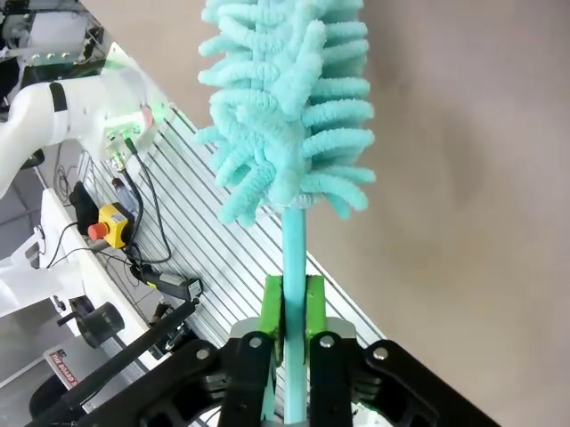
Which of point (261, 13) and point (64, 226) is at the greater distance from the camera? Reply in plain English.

Of point (261, 13) and point (64, 226), the one with the larger depth is point (64, 226).

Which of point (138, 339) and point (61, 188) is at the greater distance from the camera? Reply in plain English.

Of point (138, 339) and point (61, 188), the one with the larger depth is point (61, 188).

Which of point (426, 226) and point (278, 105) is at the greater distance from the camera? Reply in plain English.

Of point (426, 226) and point (278, 105), the one with the larger depth is point (426, 226).

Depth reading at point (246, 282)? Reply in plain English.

The photo places point (246, 282) at a depth of 0.592 m.

